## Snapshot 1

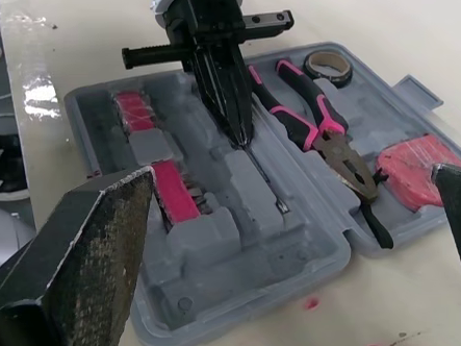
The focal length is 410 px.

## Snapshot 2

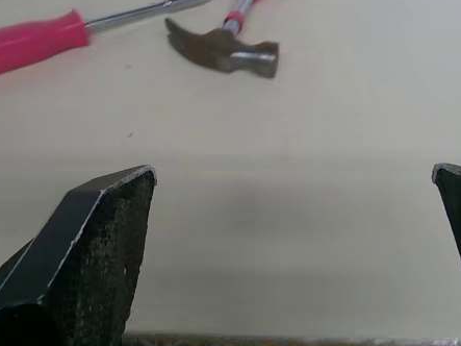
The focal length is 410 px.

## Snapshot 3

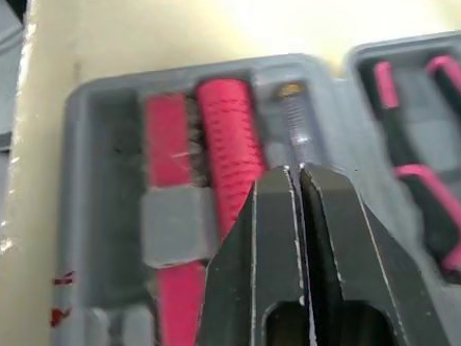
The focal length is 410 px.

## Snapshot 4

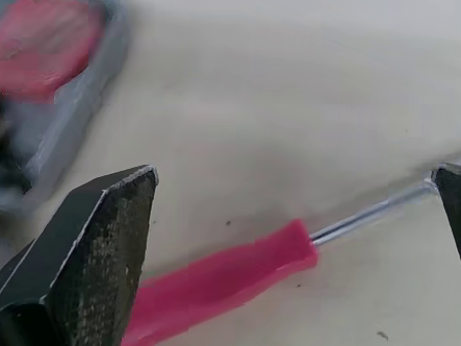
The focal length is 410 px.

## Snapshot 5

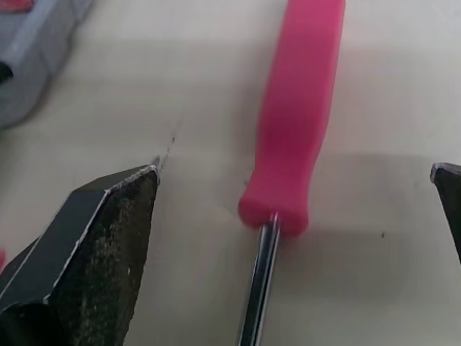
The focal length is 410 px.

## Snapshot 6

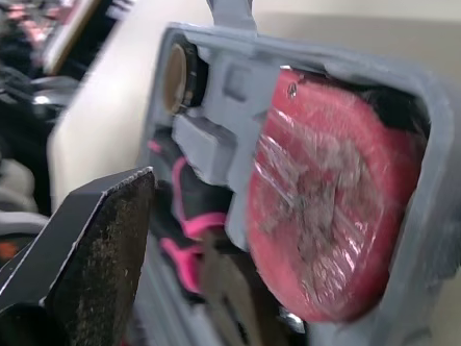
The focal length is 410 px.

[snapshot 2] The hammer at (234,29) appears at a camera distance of 25 cm.
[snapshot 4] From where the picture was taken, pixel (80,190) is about 8 cm away.
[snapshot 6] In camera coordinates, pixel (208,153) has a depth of 17 cm.
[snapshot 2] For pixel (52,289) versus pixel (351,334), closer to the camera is pixel (52,289).
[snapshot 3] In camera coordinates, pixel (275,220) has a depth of 7 cm.
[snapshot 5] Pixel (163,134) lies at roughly 13 cm from the camera.
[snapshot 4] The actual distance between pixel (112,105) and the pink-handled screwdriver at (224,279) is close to 10 cm.
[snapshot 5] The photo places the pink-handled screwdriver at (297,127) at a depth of 10 cm.
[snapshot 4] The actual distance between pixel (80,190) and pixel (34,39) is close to 16 cm.
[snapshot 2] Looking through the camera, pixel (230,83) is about 22 cm away.
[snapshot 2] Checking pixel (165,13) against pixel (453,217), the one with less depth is pixel (453,217).
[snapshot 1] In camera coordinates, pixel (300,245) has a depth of 23 cm.
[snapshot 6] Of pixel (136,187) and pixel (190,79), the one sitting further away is pixel (190,79).
